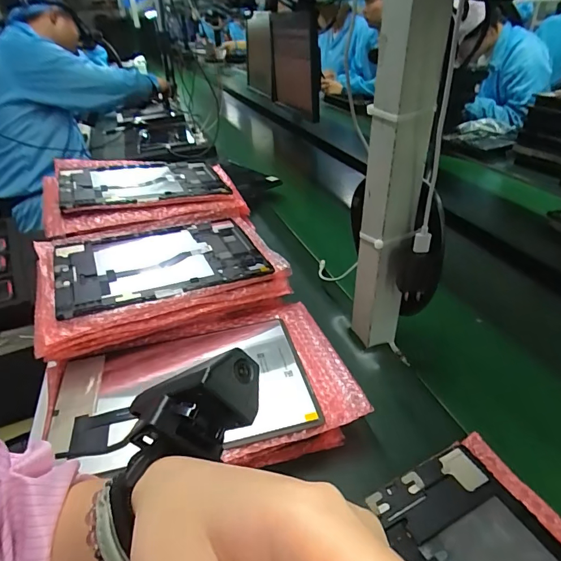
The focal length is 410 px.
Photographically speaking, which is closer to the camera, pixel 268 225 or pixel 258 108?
pixel 268 225

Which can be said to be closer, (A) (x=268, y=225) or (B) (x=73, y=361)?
(B) (x=73, y=361)

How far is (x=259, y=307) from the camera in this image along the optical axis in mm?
518

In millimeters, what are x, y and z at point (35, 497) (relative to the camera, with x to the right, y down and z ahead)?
(-138, 122, 231)

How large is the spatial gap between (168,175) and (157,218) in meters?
0.12

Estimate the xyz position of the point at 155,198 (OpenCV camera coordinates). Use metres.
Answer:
(-0.184, -0.121, 0.601)

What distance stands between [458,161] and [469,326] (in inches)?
27.10

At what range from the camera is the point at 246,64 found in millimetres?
2482

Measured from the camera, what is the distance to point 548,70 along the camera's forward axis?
1425 millimetres

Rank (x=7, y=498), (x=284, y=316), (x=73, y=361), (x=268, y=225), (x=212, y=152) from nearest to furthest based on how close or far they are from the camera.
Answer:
(x=7, y=498) < (x=73, y=361) < (x=284, y=316) < (x=268, y=225) < (x=212, y=152)

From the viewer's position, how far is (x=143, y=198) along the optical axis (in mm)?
600

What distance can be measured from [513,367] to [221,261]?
1.275 feet

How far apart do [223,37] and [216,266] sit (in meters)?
2.48

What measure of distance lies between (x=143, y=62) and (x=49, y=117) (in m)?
1.41

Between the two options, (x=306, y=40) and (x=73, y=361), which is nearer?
(x=73, y=361)

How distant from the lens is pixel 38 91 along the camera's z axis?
3.829 feet

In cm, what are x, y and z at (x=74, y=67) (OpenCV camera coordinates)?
(-58.8, -61.1, 117.2)

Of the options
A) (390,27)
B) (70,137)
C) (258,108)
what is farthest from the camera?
(258,108)

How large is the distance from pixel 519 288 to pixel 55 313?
63.8 cm

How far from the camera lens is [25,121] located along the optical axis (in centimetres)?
118.6

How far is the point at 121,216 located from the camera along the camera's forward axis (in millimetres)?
579

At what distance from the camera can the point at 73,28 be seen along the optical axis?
1211mm

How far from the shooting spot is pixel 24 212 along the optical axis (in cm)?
129.3
